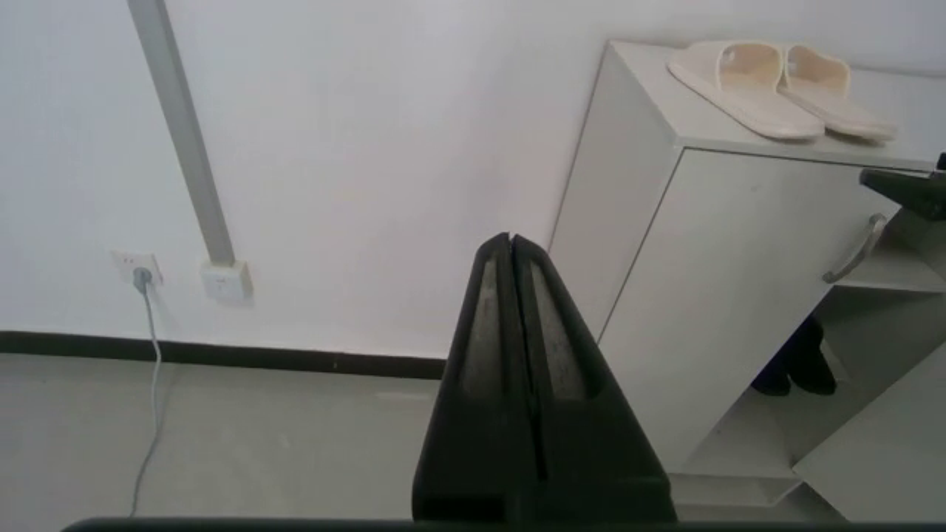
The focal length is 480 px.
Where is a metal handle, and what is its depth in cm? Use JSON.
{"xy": [859, 253], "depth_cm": 52.2}
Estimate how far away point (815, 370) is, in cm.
78.9
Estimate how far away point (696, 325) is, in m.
0.617
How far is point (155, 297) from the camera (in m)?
0.914
